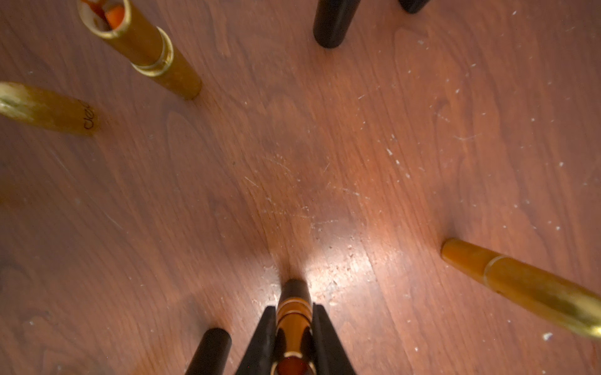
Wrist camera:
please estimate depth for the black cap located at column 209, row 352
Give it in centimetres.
I'd estimate 12.6 centimetres.
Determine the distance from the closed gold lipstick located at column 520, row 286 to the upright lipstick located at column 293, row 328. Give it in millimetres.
Around 110 millimetres, point to point.
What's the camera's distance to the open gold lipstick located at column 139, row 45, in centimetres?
The open gold lipstick located at column 139, row 45 sits about 8.1 centimetres away.
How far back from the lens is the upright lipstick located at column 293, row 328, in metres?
About 0.077 metres.
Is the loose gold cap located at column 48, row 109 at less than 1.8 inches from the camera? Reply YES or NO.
NO.
